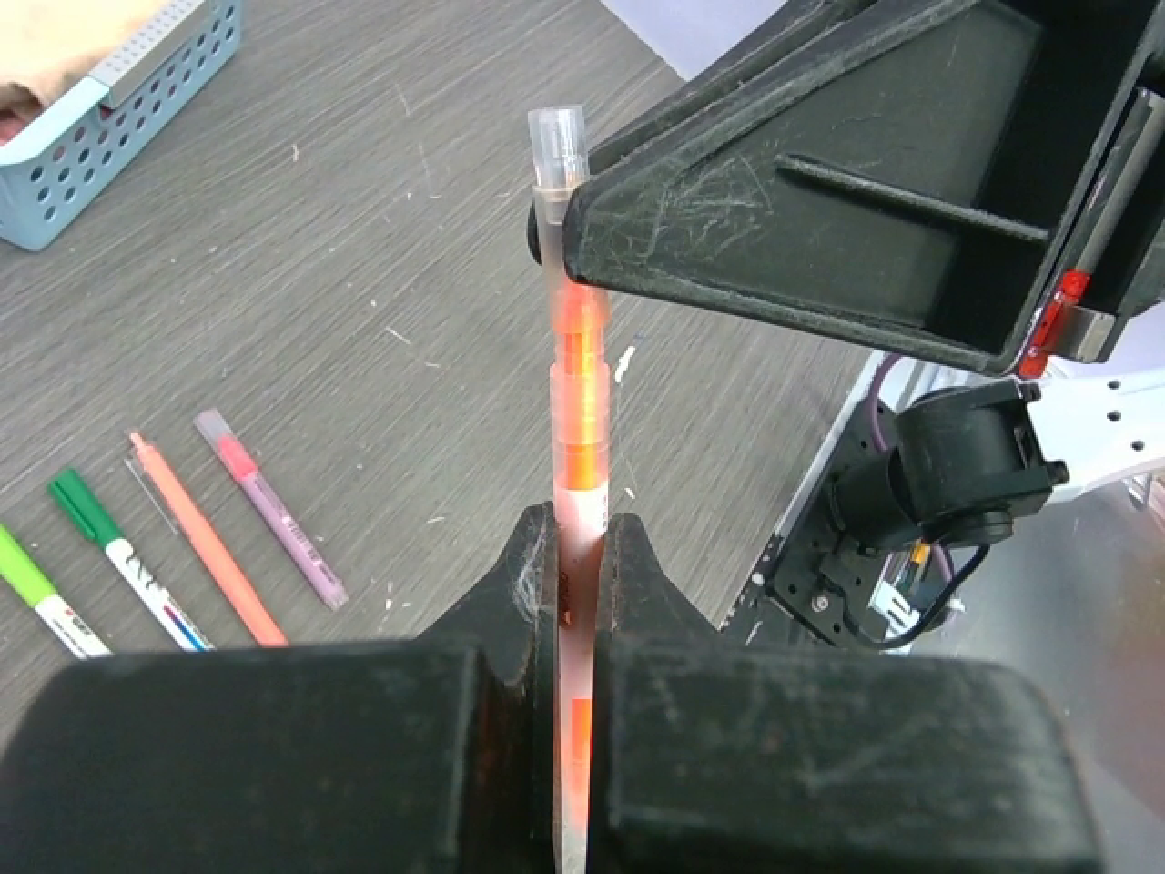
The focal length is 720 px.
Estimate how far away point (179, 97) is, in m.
0.406
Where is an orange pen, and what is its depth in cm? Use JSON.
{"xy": [212, 554], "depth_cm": 33.6}
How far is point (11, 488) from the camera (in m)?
0.320
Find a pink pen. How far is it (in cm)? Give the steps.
Pixel: (212, 426)
Endpoints: (202, 412), (341, 603)
Apparent size = √((341 - 202)² + (603 - 412)²) = 236 px
True size ≈ 11.9 cm
Depth = focal length · true size / apparent size = 720 · 11.9 / 236 = 36.3 cm
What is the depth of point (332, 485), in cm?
37.8
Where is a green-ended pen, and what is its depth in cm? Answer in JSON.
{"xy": [26, 578], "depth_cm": 30.1}
